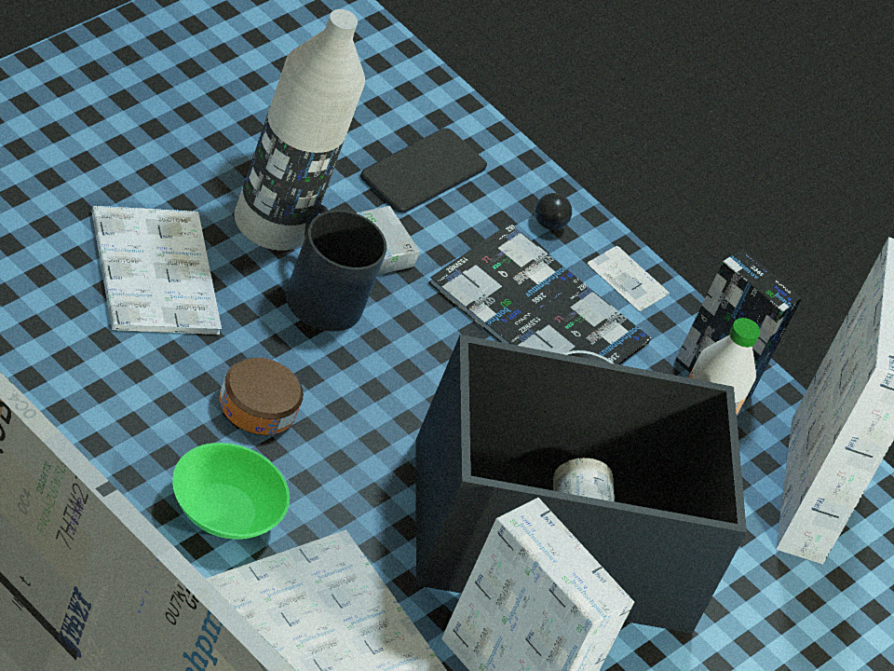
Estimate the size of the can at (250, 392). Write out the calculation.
Actual size ≈ 8.4 cm
Endpoints: (222, 383), (298, 408)
Apparent size = √((298 − 222)² + (408 − 383)²) = 80 px
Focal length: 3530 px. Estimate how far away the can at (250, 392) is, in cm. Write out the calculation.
Distance from the camera = focal length × actual size ÷ apparent size = 3530 × 8.4 ÷ 80 = 370.6 cm
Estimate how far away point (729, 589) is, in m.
3.745
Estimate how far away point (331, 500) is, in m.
3.671
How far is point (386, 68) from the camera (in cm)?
415.0
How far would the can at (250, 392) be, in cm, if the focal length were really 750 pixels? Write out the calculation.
Distance from the camera = focal length × actual size ÷ apparent size = 750 × 8.4 ÷ 80 = 78.8 cm
